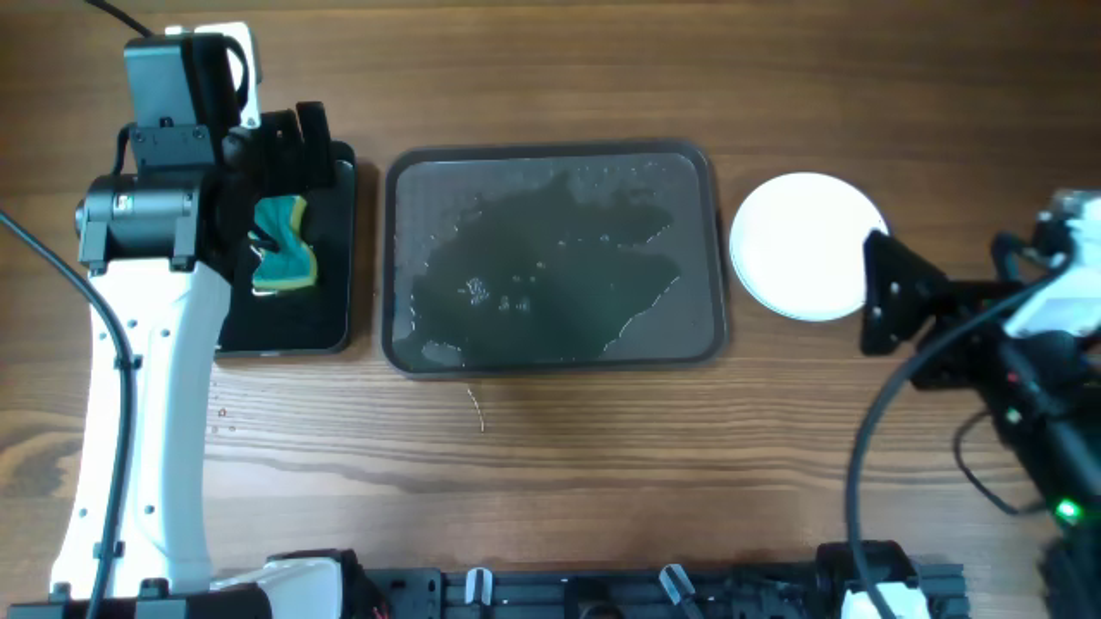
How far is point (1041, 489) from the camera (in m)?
0.404
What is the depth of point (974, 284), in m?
0.435
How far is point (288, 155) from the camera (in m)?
0.619
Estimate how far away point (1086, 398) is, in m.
0.370
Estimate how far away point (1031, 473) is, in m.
0.410
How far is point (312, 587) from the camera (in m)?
0.630
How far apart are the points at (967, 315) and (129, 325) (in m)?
0.451
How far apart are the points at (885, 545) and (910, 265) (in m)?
0.370
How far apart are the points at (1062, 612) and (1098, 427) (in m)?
0.087
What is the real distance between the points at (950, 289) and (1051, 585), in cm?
15.5
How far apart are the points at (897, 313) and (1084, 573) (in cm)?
15.5
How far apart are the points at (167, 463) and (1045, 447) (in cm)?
45.0
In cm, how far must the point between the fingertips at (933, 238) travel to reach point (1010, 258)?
5.4
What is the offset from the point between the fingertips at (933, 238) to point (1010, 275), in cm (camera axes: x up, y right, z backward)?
-2.5, 5.0, 0.1
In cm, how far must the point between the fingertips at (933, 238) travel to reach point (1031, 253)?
5.8
